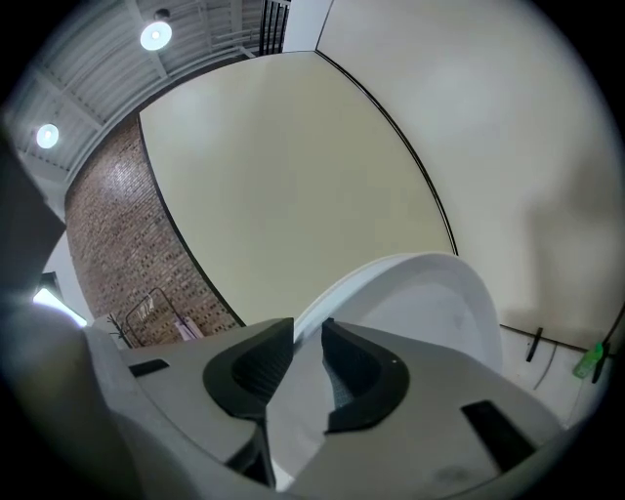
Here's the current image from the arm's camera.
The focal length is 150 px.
What distance is the point at column 335, row 244 from the camera at?
A) 16.7 inches B) 61.3 inches C) 32.0 inches D) 117.4 inches
A) 16.7 inches
distance from camera to the point at column 406, row 150?
A) 36.6 inches B) 18.9 inches
B) 18.9 inches
What distance separates the point at column 250, row 288 from the camera?
A) 14.7 inches B) 7.1 inches
A) 14.7 inches
